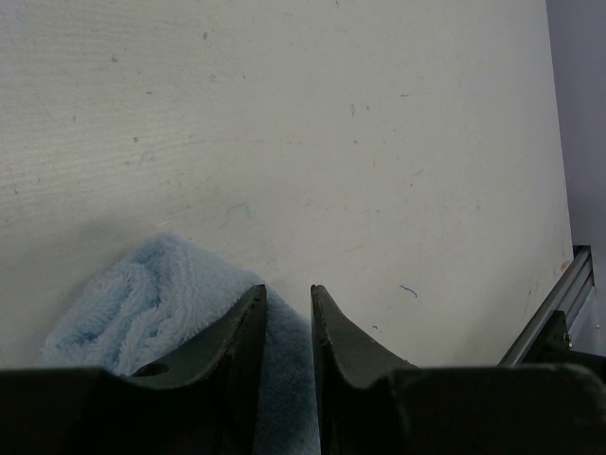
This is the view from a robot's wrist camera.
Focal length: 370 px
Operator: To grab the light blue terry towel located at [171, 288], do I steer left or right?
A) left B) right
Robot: A) left
